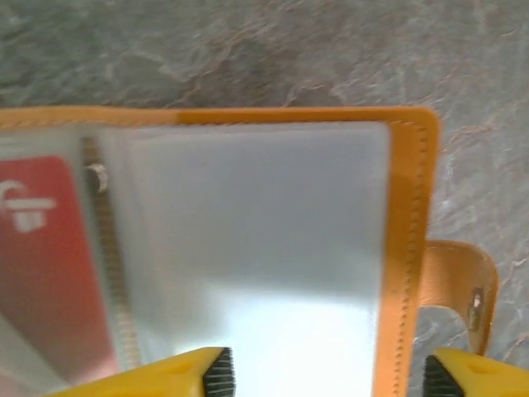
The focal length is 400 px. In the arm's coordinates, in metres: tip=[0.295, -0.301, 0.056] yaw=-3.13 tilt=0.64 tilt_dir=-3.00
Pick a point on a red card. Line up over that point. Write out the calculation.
Red card: pixel (51, 302)
Where the gripper would land: (293, 332)
Offset right in the image ~ -0.049 m
Offset up in the image ~ 0.019 m
Image right, in the arm's axes = (cos(yaw), sin(yaw)) = (cos(-3.13), sin(-3.13)) = (-1.000, -0.012)
Image up, in the arm's axes = (-sin(yaw), cos(yaw)) = (0.012, -1.000)
Move = offset right * image right + offset up * image up = -0.049 * (-1.000, -0.012) + 0.019 * (0.012, -1.000) = (0.049, -0.018) m
New position = tip + move = (0.295, -0.301) + (0.049, -0.018) = (0.344, -0.319) m
Distance to move = sqrt(0.049**2 + (-0.018)**2) = 0.052 m
Lined up before moving (within 0.02 m)? 0.052 >= 0.02, so no
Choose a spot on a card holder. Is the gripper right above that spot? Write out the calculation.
Card holder: pixel (347, 171)
Where the gripper would land: (293, 332)
Offset right in the image ~ 0.012 m
Offset up in the image ~ 0.042 m
Image right, in the arm's axes = (cos(yaw), sin(yaw)) = (cos(-3.13), sin(-3.13)) = (-1.000, -0.012)
Image up, in the arm's axes = (-sin(yaw), cos(yaw)) = (0.012, -1.000)
Move = offset right * image right + offset up * image up = 0.012 * (-1.000, -0.012) + 0.042 * (0.012, -1.000) = (-0.011, -0.042) m
New position = tip + move = (0.295, -0.301) + (-0.011, -0.042) = (0.284, -0.343) m
Distance to move = sqrt((-0.011)**2 + (-0.042)**2) = 0.043 m
Lined up (within 0.02 m)? 0.043 >= 0.02, so no
